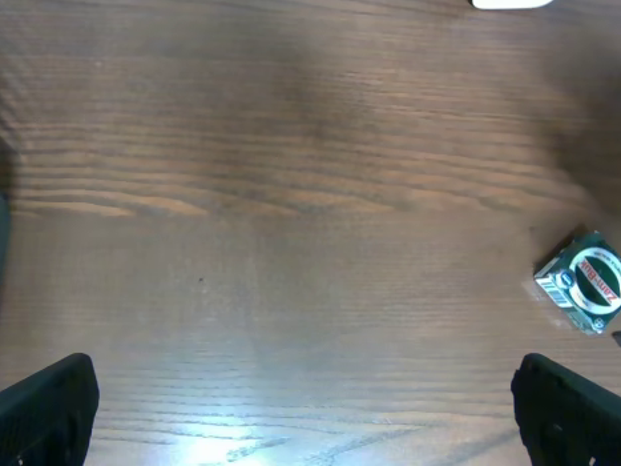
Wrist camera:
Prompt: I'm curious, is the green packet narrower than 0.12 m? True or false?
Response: true

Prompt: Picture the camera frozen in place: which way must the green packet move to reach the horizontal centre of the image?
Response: left

